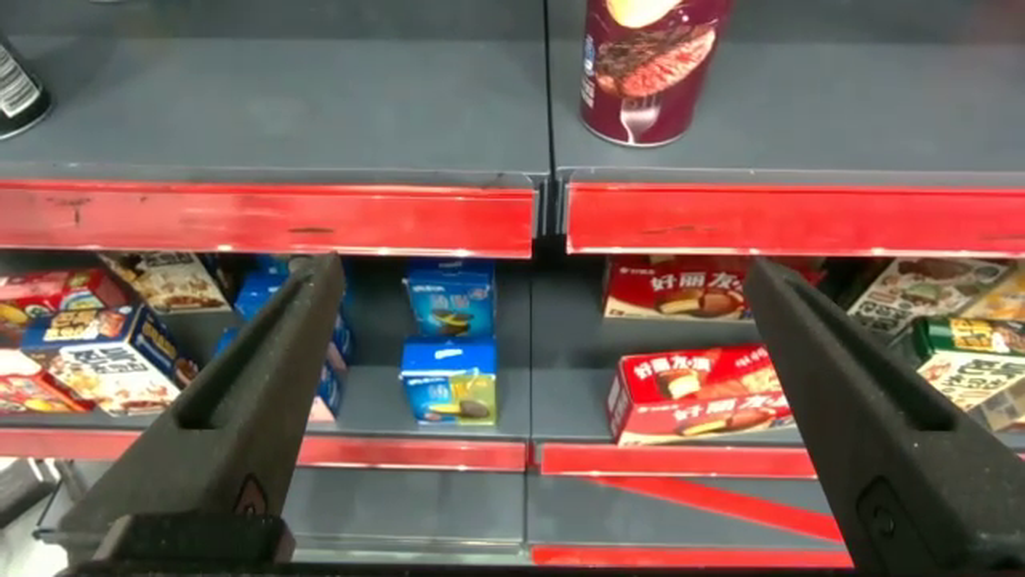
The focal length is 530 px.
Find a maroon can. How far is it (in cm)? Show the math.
Pixel: (651, 64)
Edge pixels: (584, 68), (705, 74)
Apparent size = sqrt((705 - 584)^2 + (74 - 68)^2) = 121 px
Physical size ≈ 6.2 cm
Depth = focal length * physical size / apparent size = 530 * 6.2 / 121 = 27.2 cm
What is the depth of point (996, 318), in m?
0.576
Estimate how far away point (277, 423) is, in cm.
8.9
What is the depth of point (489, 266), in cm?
57.0
